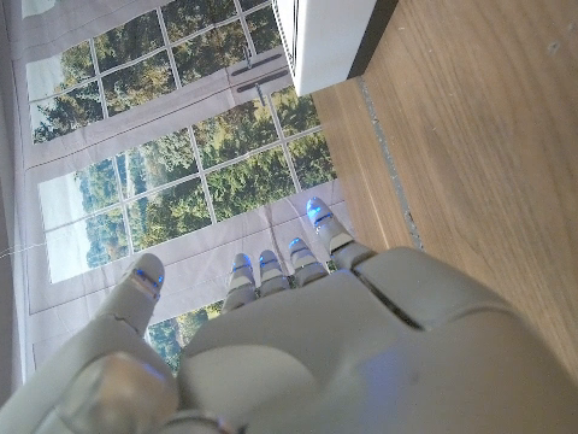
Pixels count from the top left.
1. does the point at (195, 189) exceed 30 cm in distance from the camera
Yes
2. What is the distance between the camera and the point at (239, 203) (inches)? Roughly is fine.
About 23 in
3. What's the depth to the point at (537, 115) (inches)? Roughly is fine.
About 6 in
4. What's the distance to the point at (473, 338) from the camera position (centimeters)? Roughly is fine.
About 5 cm
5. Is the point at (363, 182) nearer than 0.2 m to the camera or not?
No
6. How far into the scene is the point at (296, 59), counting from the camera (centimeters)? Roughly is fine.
About 28 cm
